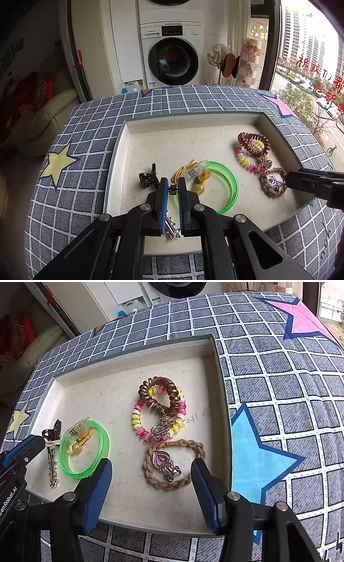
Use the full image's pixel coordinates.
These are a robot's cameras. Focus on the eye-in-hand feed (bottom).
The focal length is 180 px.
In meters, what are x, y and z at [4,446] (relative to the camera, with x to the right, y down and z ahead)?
(-0.419, 0.067, 0.288)

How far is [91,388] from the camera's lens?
0.848 ft

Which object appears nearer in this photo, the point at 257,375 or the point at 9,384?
the point at 257,375

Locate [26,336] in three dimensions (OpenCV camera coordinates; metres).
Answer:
(-1.271, -0.769, 1.015)

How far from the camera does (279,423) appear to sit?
154 mm

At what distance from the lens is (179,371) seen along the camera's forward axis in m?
0.22

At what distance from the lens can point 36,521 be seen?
0.05 meters

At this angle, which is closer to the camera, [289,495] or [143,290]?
[289,495]

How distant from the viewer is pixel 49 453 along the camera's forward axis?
8.13 inches

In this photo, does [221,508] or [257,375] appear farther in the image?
[257,375]

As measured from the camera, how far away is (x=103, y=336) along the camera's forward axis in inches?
13.79

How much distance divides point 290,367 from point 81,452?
29.0cm

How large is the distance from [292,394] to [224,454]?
0.11 m

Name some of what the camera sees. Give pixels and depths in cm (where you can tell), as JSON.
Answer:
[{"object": "braided bracelet", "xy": [173, 484]}, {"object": "tray", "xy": [126, 360], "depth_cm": 23.6}, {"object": "green bangle", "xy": [85, 450]}, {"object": "silver hairpin", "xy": [51, 466], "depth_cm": 19.8}]

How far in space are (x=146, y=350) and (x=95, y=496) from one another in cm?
19.8

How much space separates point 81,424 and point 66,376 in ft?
0.42

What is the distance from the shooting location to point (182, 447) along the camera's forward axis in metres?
0.17

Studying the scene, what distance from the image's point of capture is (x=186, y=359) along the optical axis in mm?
226
